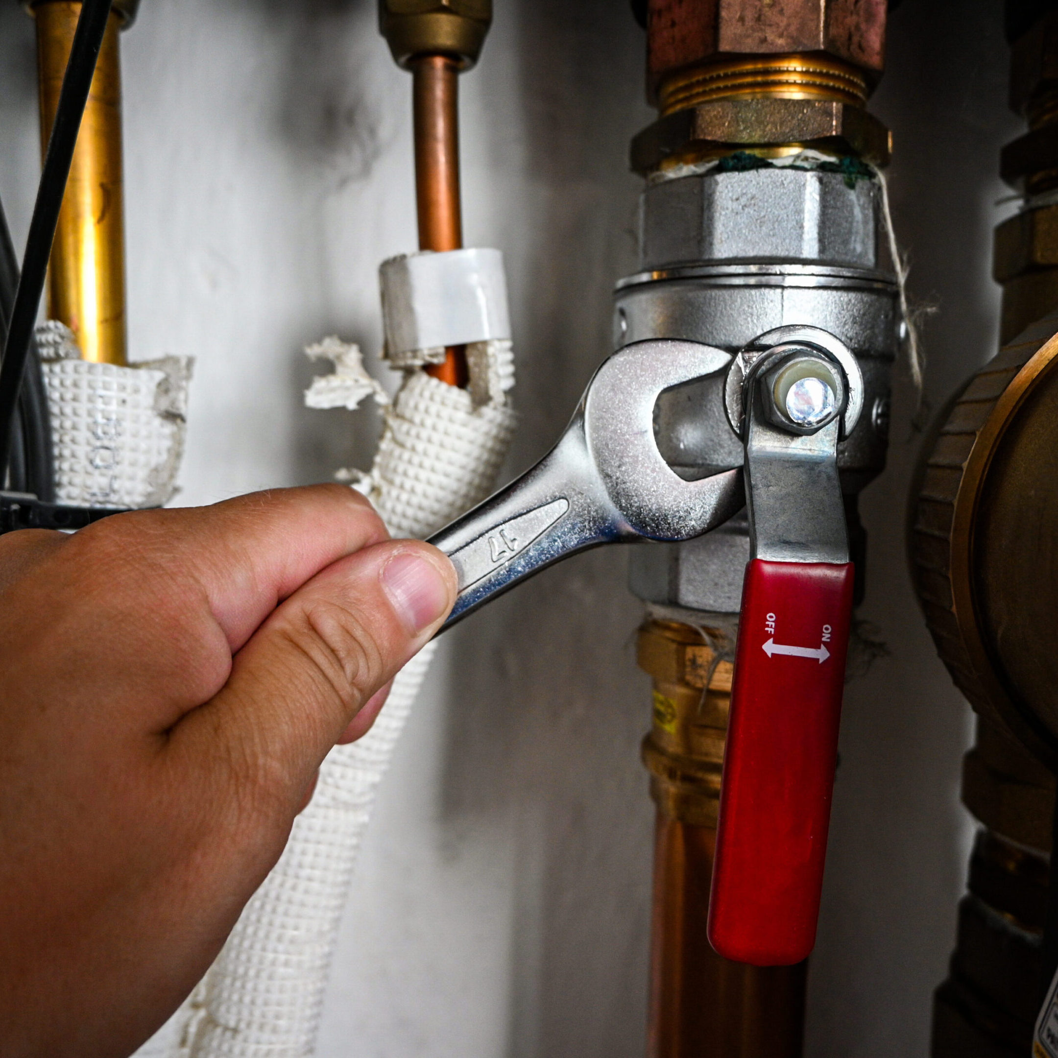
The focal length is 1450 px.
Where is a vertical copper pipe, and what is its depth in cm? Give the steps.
Location: (439, 176)
Endpoints: (433, 55), (452, 385)
Apparent span = √((452 - 433)² + (385 - 55)²) = 331 px
Actual span ≈ 7.0 cm
Distance from the camera = focal length × actual span / apparent span = 1450 × 7.0 / 331 = 30.7 cm
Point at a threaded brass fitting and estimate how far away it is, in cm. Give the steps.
Location: (685, 721)
Endpoints: (677, 623), (694, 824)
Apparent span = √((694 - 677)² + (824 - 623)²) = 202 px
Actual span ≈ 4.1 cm
Distance from the camera = focal length × actual span / apparent span = 1450 × 4.1 / 202 = 29.4 cm
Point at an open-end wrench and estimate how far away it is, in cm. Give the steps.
Location: (594, 480)
Endpoints: (444, 624), (730, 362)
Apparent span = √((730 - 444)² + (624 - 362)²) = 388 px
Actual span ≈ 7.1 cm
Distance from the camera = focal length × actual span / apparent span = 1450 × 7.1 / 388 = 26.5 cm
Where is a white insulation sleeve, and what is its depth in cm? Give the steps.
Location: (113, 424)
Endpoints: (54, 321), (154, 505)
Apparent span = √((154 - 54)² + (505 - 321)²) = 209 px
Actual span ≈ 4.3 cm
Distance from the camera = focal length × actual span / apparent span = 1450 × 4.3 / 209 = 29.8 cm
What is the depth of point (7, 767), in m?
0.22
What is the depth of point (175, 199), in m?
0.33
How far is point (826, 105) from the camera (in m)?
0.28
